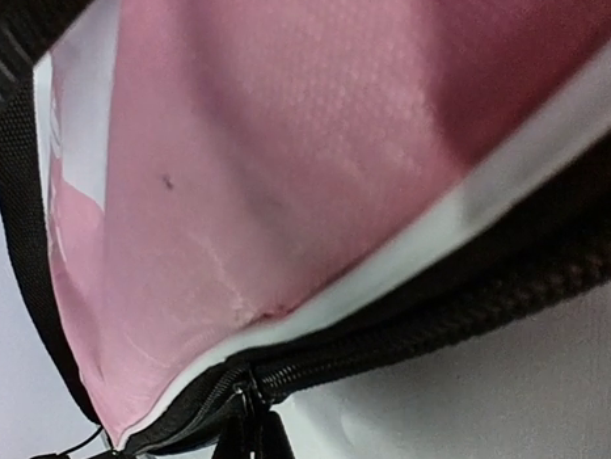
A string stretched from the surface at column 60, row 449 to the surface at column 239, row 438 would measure 70.3 centimeters.
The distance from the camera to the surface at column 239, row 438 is 8.1 centimeters.
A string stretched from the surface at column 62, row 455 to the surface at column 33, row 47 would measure 54.4 centimeters.
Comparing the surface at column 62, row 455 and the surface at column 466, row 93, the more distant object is the surface at column 62, row 455.
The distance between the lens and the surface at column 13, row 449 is 54.0 centimeters.
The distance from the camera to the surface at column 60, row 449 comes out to 58.9 centimeters.
